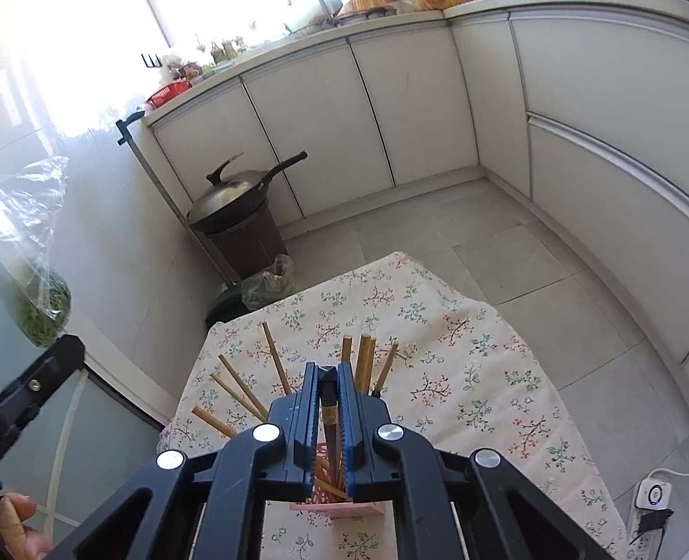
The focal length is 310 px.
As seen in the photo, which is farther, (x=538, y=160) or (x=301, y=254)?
(x=301, y=254)

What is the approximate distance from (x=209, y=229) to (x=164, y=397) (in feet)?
1.890

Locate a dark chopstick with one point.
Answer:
[329,417]

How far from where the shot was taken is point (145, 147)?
35.28 inches

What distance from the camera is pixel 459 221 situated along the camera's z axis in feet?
3.645

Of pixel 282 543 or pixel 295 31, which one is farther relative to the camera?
pixel 295 31

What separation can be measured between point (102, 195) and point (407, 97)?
3.547 feet

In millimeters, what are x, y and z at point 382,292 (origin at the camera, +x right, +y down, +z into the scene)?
(67, 23, 556)

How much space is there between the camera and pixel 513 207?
42.41 inches

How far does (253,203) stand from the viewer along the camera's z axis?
37.18 inches

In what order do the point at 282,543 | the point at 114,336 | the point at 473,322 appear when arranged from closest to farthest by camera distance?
the point at 282,543
the point at 473,322
the point at 114,336

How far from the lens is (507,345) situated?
40.3 centimetres

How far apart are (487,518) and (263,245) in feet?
3.517

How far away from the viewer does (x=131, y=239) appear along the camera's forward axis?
29.12 inches

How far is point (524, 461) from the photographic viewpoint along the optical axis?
275 millimetres

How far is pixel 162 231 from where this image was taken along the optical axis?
0.910 metres

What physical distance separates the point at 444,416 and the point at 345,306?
0.268m

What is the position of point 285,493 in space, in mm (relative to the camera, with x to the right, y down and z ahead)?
(-14, 52, 63)
